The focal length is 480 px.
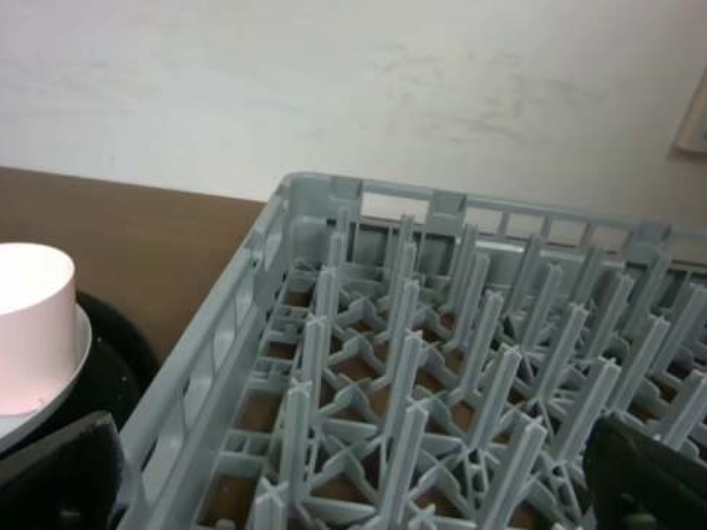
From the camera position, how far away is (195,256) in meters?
0.49

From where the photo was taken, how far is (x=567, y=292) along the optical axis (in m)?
0.43

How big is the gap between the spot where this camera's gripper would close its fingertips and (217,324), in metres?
0.17

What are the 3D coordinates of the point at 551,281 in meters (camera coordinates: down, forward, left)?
(0.013, 0.354, -0.146)

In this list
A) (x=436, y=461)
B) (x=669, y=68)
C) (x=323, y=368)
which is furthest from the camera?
(x=669, y=68)

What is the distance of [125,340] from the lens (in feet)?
1.12

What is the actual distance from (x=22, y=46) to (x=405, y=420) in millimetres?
630

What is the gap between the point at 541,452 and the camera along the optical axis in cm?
29.5

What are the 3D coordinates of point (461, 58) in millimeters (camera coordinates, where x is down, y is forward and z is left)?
(-230, 532, -120)

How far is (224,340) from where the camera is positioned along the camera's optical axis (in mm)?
263

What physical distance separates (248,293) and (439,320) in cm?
17.8

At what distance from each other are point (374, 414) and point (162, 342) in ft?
0.58

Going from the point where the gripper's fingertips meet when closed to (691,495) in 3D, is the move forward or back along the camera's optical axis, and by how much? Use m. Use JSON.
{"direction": "back", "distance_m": 0.028}

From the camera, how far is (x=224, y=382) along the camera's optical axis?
0.848 feet

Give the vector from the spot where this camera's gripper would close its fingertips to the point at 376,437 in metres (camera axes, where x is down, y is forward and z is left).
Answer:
(0.071, 0.197, -0.015)

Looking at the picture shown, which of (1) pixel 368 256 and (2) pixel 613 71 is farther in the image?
(2) pixel 613 71

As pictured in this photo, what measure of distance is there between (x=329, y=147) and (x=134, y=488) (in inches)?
18.83

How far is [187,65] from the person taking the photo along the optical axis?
55.3 cm

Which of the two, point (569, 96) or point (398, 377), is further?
point (569, 96)

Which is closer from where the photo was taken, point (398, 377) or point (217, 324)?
point (217, 324)

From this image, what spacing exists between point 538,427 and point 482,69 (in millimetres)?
436

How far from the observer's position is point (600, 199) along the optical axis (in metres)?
0.60

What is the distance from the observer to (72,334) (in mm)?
288

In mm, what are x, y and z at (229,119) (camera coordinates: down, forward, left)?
(-177, 580, 152)

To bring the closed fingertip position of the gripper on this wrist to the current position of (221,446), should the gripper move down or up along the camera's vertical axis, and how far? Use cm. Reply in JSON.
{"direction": "down", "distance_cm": 6.8}

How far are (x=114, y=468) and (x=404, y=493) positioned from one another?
0.580ft

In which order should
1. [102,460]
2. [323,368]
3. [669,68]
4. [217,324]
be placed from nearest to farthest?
[102,460] → [217,324] → [323,368] → [669,68]
